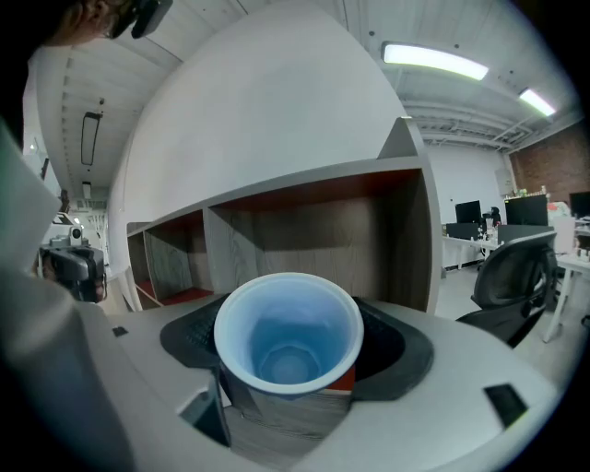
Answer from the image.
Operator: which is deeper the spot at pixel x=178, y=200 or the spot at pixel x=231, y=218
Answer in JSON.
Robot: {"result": "spot at pixel x=178, y=200"}
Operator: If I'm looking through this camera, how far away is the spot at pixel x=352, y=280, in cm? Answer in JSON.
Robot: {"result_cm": 24.1}
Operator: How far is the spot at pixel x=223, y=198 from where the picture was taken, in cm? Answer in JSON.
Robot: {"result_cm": 16.3}
